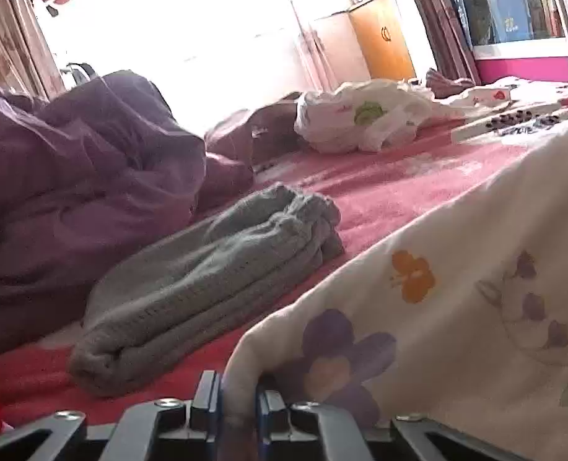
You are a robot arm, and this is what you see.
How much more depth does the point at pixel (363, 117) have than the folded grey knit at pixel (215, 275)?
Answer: approximately 0.338 metres
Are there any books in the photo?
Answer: Yes, at the top right
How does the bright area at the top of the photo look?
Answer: Overexposed and washed out
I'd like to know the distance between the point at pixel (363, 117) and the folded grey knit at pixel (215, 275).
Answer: approximately 0.431 metres
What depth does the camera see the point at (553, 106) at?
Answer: approximately 0.621 metres
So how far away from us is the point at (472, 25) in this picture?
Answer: approximately 1.880 metres
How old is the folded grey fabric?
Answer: The photo can't show how old it is.
